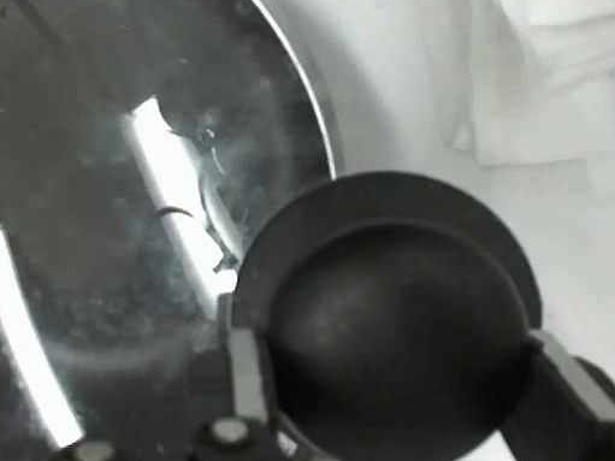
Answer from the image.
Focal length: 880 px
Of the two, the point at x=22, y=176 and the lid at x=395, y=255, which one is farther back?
point at x=22, y=176
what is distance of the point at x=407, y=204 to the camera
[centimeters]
17.1
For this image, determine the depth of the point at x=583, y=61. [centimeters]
36.3
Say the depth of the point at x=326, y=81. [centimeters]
40.0
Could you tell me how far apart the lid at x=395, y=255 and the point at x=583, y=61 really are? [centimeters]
23.3
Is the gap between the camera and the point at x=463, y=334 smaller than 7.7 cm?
No.
